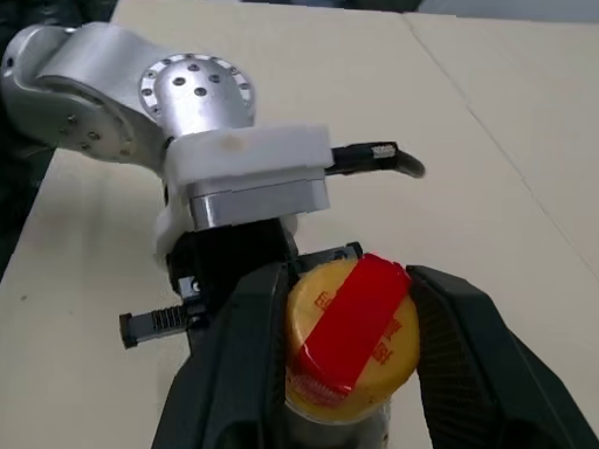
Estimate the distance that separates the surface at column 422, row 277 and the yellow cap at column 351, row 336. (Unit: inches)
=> Somewhere around 0.7 in.
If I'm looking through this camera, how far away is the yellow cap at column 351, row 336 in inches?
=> 3.2 in, roughly.
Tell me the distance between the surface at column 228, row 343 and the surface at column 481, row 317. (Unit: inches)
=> roughly 1.6 in
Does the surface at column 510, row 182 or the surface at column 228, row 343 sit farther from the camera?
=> The surface at column 510, row 182 is further away.
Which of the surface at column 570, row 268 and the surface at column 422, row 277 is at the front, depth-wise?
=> The surface at column 422, row 277 sits closer.
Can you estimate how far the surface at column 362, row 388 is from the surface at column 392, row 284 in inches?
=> Approximately 0.8 in.
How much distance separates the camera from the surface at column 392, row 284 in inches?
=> That's 3.5 in.
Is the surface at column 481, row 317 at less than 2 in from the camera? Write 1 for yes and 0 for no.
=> 0
